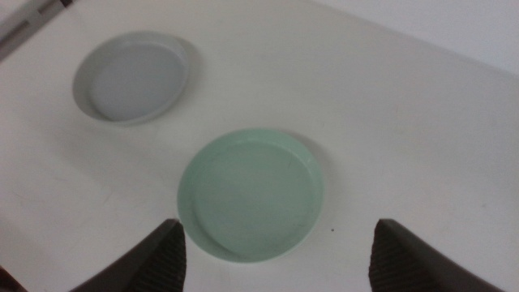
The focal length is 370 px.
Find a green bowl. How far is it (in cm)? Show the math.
Position in the image: (252, 195)
Edges: (177, 195), (323, 195)
Span in the image = 323 - 177 = 146 px
Physical span ≈ 18.3 cm
Depth = focal length * physical span / span in the image = 370 * 18.3 / 146 = 46.4 cm
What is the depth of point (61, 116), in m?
0.58
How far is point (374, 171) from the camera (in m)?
0.47
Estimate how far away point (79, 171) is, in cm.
52.3
